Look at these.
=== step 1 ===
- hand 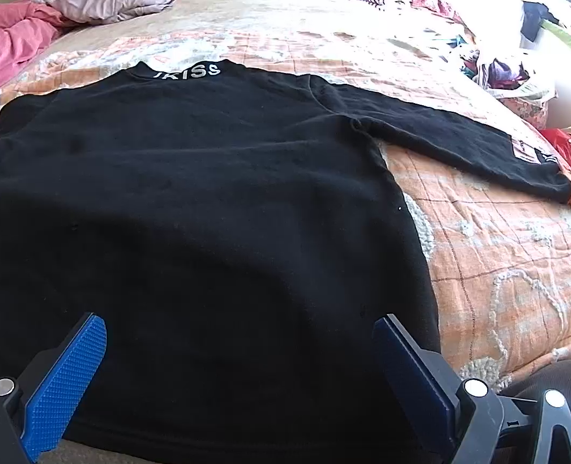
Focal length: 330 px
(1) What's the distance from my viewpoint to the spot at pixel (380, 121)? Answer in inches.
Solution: 11.6 inches.
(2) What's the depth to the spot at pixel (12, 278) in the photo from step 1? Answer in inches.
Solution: 6.6 inches.
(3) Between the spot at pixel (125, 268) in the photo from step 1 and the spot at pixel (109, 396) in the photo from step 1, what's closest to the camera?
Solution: The spot at pixel (109, 396) in the photo from step 1.
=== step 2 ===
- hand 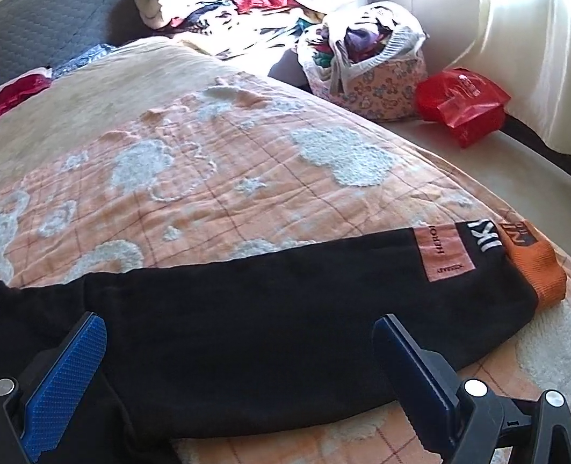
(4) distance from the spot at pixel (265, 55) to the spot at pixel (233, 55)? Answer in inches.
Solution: 6.3 inches.
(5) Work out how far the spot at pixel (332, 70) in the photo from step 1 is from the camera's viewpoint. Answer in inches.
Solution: 18.1 inches.
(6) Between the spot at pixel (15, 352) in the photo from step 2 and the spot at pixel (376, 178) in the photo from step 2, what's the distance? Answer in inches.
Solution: 15.0 inches.
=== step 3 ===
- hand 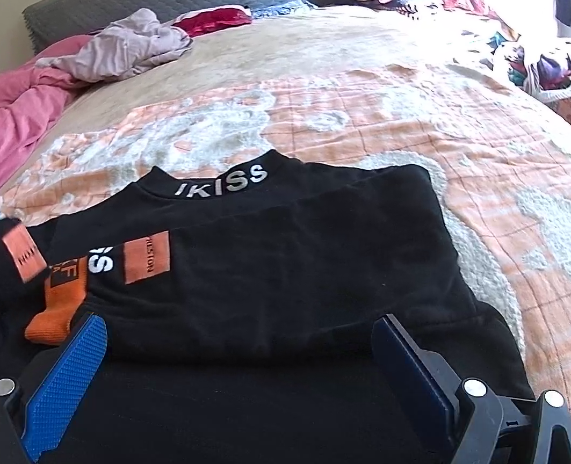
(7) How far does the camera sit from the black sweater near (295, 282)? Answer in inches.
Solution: 9.0 inches.
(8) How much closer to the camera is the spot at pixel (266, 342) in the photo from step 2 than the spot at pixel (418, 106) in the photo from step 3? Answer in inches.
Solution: 8.6 inches.
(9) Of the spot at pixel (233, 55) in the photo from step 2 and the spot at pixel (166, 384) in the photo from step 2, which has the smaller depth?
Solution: The spot at pixel (166, 384) in the photo from step 2.
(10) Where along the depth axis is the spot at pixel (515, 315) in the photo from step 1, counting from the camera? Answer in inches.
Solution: 7.3 inches.
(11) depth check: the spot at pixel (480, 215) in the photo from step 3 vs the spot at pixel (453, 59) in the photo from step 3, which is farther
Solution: The spot at pixel (453, 59) in the photo from step 3.
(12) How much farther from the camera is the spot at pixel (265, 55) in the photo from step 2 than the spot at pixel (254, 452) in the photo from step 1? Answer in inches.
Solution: 49.6 inches.
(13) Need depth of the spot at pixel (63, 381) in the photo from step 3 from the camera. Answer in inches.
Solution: 2.8 inches.
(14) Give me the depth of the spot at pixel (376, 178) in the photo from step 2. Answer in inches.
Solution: 12.5 inches.
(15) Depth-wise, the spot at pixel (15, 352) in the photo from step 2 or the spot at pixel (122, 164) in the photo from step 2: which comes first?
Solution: The spot at pixel (15, 352) in the photo from step 2.
